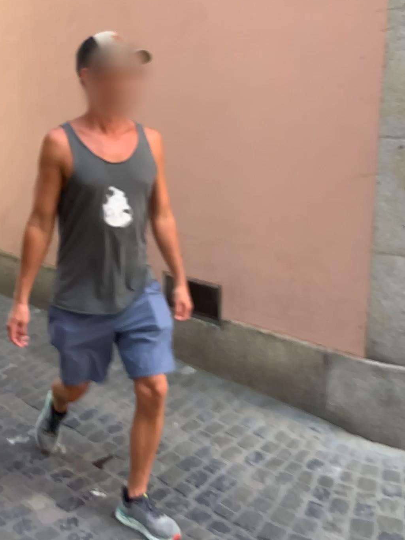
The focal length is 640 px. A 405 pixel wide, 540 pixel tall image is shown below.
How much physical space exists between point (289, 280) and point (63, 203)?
1.31 metres

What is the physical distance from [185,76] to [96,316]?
1.64 m

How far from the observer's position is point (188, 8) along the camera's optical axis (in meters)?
3.31

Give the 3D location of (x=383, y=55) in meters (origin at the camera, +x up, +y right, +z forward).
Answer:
(0.90, 0.76, 2.63)

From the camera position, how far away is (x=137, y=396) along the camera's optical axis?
244 cm

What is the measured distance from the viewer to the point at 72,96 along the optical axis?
13.9ft

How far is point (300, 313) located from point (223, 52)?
1372 millimetres

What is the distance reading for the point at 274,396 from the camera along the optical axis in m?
3.39

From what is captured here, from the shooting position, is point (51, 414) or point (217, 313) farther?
point (217, 313)

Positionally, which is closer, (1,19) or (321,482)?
(321,482)

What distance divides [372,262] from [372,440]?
85 cm

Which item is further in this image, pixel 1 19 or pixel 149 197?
pixel 1 19

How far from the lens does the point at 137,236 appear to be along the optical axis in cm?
240

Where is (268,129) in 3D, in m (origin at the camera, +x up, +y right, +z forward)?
(0.69, 0.32, 3.10)

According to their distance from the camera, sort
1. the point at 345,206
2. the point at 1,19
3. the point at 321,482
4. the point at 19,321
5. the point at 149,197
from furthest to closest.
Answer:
the point at 1,19, the point at 345,206, the point at 321,482, the point at 149,197, the point at 19,321

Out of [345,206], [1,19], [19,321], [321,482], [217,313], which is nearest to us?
[19,321]

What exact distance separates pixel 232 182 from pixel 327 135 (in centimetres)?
63

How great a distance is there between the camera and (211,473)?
280 centimetres

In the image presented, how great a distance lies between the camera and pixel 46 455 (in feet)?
9.72

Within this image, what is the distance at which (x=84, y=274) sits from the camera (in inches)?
92.2

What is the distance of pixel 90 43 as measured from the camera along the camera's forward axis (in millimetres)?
2150

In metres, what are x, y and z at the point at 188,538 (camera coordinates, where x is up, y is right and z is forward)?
(-1.00, -0.05, 2.40)

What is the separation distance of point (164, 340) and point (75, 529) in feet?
2.55
